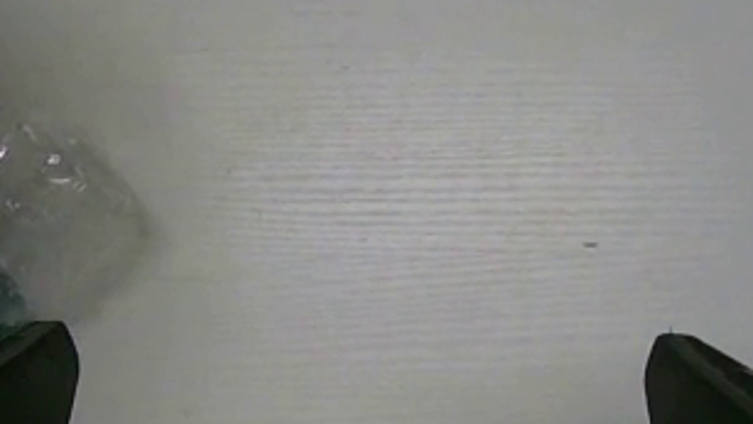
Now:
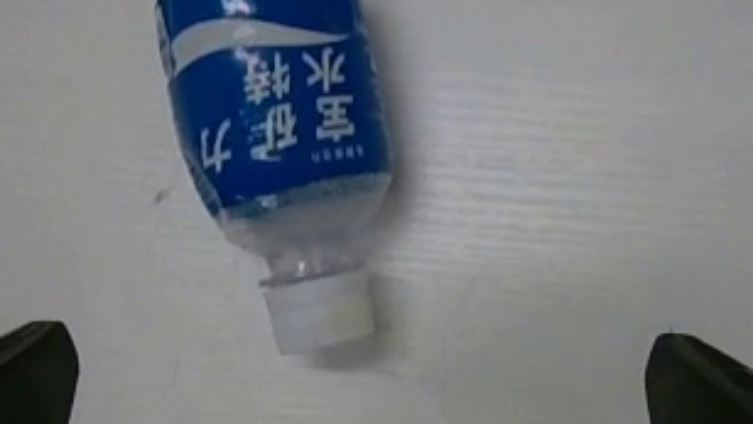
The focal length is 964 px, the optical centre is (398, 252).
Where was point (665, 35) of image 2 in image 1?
out of view
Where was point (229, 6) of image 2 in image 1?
out of view
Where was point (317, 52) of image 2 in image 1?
out of view
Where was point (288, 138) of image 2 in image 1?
out of view
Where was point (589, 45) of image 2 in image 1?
out of view
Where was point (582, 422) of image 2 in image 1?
out of view
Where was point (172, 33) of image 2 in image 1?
out of view
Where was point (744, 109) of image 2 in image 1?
out of view
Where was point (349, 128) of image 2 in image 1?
out of view
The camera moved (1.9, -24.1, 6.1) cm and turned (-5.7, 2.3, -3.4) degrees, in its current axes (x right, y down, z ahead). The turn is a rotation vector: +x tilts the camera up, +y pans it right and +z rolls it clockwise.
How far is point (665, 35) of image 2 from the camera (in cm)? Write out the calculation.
Same point in image 1: out of view, so can't triangulate
Estimated depth ≈ 30.8 cm
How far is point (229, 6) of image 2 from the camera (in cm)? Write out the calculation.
Same point in image 1: out of view, so can't triangulate
Estimated depth ≈ 26.3 cm
